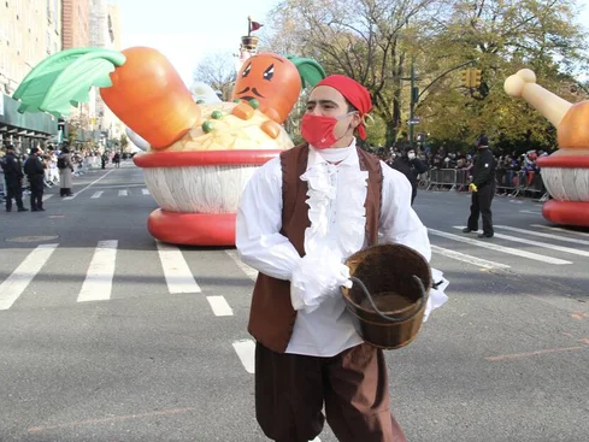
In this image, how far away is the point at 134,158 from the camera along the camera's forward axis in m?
9.99

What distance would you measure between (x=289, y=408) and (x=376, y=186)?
38.5 inches

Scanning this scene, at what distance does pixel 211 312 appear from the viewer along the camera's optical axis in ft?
19.6

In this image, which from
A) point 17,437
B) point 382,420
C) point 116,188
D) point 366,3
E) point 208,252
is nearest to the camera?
point 382,420

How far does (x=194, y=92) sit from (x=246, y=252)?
1014cm

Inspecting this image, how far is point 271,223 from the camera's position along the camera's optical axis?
2511mm

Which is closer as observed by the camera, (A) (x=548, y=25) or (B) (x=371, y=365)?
(B) (x=371, y=365)

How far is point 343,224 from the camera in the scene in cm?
256

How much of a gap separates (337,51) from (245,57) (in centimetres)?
2263

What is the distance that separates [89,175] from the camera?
139 ft

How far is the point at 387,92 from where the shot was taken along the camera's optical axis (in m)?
37.6

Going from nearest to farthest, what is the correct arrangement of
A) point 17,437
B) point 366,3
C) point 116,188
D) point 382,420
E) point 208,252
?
1. point 382,420
2. point 17,437
3. point 208,252
4. point 116,188
5. point 366,3

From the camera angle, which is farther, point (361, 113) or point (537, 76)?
point (537, 76)

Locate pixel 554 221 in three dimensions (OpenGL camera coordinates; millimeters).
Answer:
(5333, 0, -12757)

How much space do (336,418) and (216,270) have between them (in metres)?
5.69

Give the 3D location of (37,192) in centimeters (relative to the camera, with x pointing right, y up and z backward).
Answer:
(-651, 73, -1627)

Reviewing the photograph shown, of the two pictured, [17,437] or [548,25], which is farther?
[548,25]

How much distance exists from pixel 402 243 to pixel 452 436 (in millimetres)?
1386

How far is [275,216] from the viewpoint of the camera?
8.27 feet

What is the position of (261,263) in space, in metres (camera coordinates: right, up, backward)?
(-0.12, -0.16, -2.39)

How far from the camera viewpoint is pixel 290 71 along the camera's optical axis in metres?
10.9

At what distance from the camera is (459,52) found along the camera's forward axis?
3152cm

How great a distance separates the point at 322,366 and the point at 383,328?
0.40 meters
